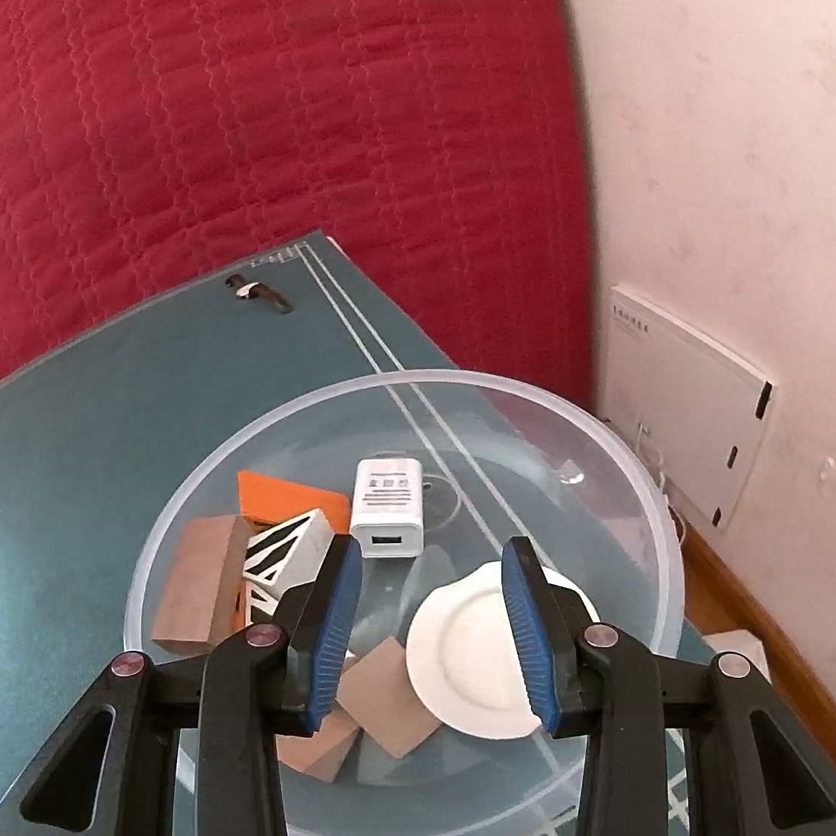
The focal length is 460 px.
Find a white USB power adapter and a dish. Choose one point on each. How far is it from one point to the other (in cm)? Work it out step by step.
White USB power adapter: pixel (387, 499), depth ≈ 19.3 cm
Dish: pixel (462, 657), depth ≈ 14.3 cm
Difference across the image ≈ 5.6 cm
Depth difference = 19.3 − 14.3 = 5.0 cm
Distance = √(difference across the image² + depth difference²) = √(5.6² + 5.0²) = 7.5 cm
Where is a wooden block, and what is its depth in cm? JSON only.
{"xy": [379, 698], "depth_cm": 13.7}
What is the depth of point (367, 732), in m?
0.13
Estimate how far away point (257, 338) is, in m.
0.40
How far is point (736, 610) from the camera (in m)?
0.73
